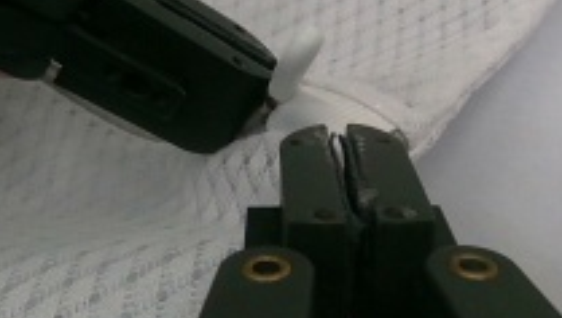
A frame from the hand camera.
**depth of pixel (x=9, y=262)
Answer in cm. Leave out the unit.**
12.9

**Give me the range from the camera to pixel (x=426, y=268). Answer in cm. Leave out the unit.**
7.1

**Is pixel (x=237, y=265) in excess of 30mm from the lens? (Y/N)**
Y

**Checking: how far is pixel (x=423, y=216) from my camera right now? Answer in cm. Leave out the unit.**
7.8

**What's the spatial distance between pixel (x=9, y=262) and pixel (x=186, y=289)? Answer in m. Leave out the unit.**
0.043

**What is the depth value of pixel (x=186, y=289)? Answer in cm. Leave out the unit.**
11.4

